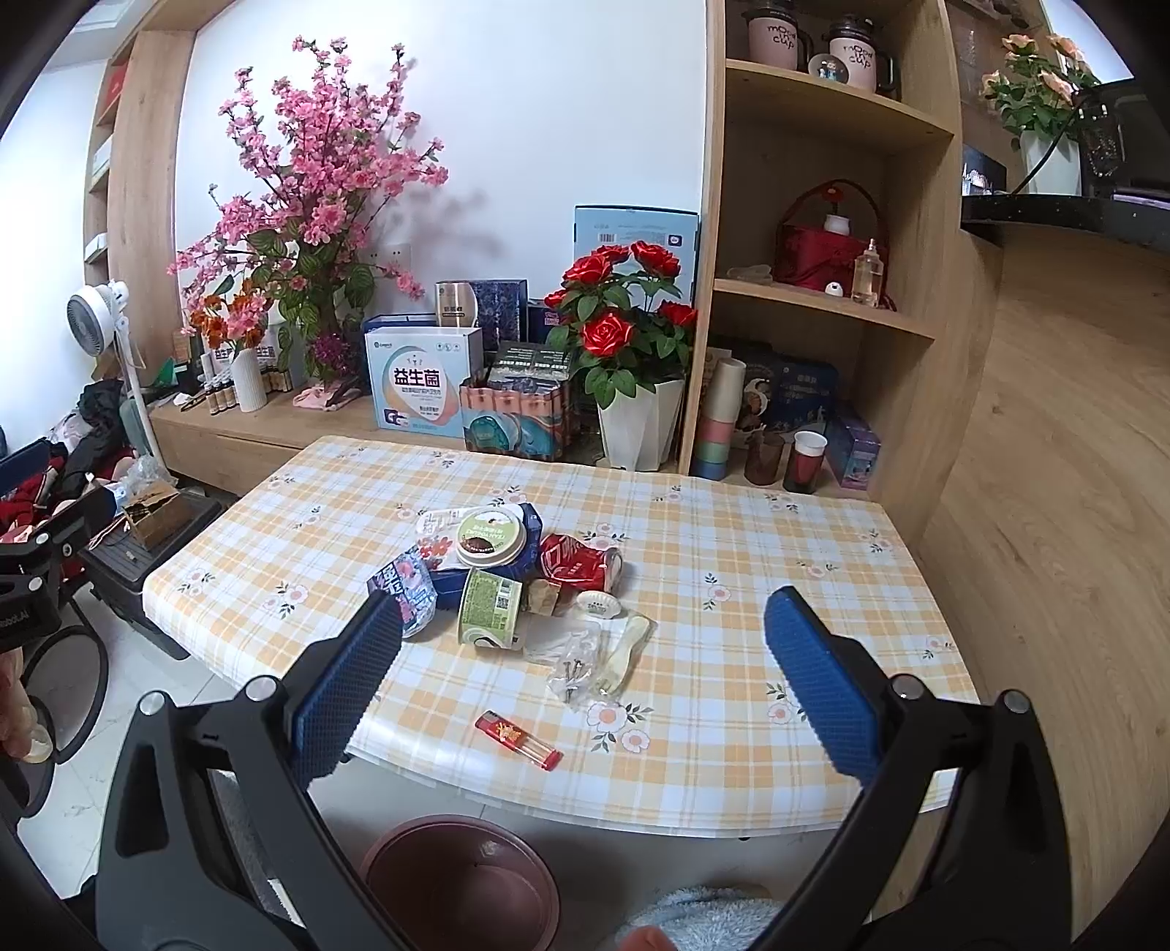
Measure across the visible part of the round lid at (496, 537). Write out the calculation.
Real size ≈ 8.6 cm
Edges: (456, 537), (526, 537)
Size in the image = 526 - 456 = 70 px
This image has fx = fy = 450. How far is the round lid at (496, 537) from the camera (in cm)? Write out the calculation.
Depth = focal length × real size / size in the image = 450 × 8.6 / 70 = 55.3 cm
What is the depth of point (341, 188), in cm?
77.4
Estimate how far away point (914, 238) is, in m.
0.603
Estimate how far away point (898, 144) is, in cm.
53.7
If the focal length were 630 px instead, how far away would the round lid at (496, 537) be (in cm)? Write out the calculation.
Depth = focal length × real size / size in the image = 630 × 8.6 / 70 = 77.4 cm
